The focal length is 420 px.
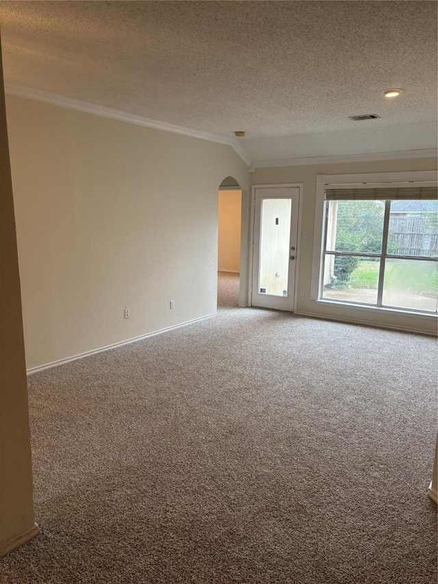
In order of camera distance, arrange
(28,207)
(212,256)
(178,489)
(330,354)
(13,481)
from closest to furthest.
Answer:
(13,481) → (178,489) → (28,207) → (330,354) → (212,256)

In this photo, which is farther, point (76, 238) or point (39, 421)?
point (76, 238)

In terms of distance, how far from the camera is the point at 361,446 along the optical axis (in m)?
2.81

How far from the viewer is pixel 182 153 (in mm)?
5195

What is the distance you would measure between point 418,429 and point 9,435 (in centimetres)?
268

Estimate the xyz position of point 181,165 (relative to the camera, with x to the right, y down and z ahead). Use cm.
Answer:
(-46, -157, 522)

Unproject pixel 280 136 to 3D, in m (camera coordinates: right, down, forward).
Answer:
(0.80, -2.02, 5.46)

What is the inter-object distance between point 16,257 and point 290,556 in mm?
1798

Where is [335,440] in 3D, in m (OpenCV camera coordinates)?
(0.80, 1.02, 2.88)

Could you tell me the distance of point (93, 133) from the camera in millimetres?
4141

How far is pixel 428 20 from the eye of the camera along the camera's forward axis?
2.14m

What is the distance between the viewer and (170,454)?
2682 millimetres

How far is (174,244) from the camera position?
5.29 meters

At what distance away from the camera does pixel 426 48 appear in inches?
99.0

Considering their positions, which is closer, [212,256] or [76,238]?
[76,238]

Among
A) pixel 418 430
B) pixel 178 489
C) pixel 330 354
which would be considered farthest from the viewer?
pixel 330 354

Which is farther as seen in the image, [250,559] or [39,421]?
[39,421]

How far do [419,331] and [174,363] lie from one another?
3.30 m

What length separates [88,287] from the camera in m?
4.31

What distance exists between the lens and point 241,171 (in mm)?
6297

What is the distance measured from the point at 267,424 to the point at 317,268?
3.53 metres

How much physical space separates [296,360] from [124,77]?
3.04 meters

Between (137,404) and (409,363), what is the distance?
9.27 ft
